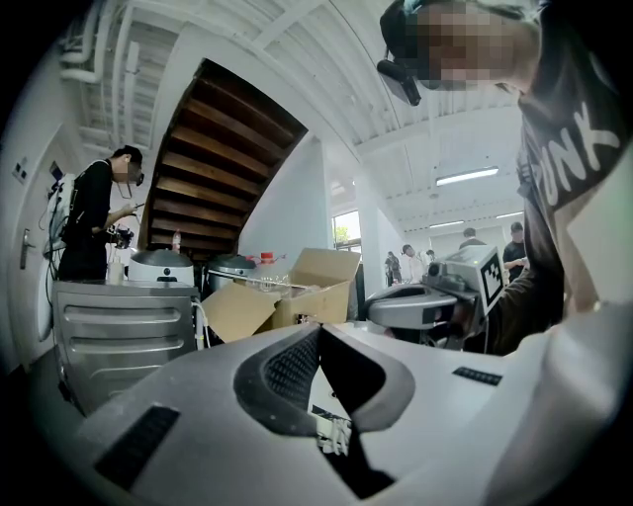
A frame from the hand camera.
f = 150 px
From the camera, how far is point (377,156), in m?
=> About 2.103 m from the camera.
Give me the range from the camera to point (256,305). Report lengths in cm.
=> Maybe 56.8 cm.
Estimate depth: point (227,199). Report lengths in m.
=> Close to 1.754 m.
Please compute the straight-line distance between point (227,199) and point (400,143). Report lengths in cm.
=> Roughly 244.7 cm.
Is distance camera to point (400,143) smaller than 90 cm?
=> No
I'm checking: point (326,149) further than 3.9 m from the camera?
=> No
